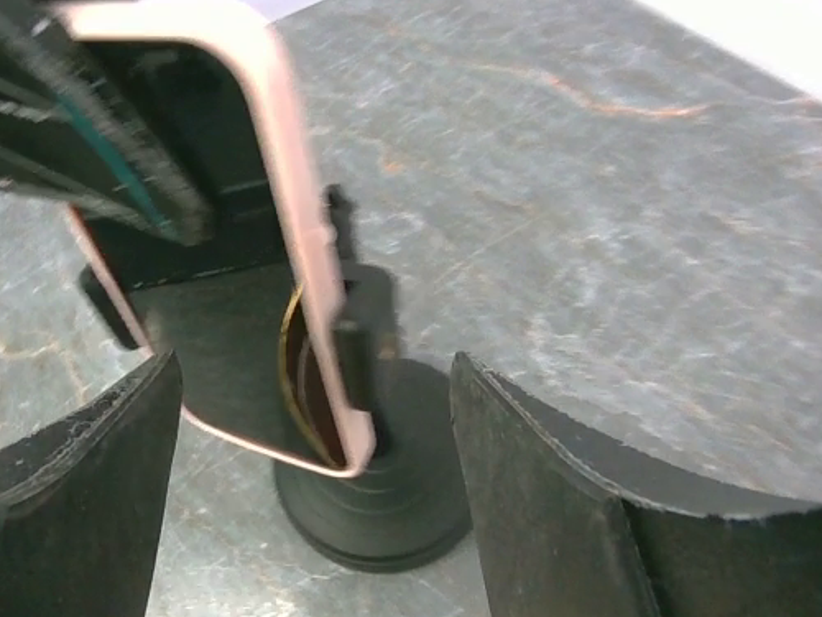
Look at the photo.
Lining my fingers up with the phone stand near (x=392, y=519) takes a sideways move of 3.3 cm right.
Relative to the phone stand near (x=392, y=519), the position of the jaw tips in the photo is higher.
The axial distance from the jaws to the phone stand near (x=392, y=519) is 3.0 cm.
